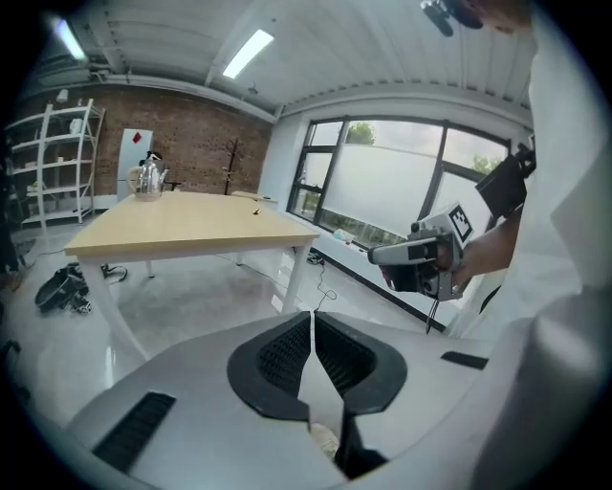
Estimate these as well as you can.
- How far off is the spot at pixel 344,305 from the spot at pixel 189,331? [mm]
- Best guess: 1169 millimetres.
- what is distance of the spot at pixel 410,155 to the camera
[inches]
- Approximately 53.7 inches.
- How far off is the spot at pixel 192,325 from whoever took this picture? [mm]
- Looks like 605 millimetres.
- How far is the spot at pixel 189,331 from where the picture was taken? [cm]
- Maybe 57.0 centimetres.
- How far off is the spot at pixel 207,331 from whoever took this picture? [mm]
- The depth is 622 millimetres.
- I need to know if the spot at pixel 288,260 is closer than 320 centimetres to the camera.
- yep
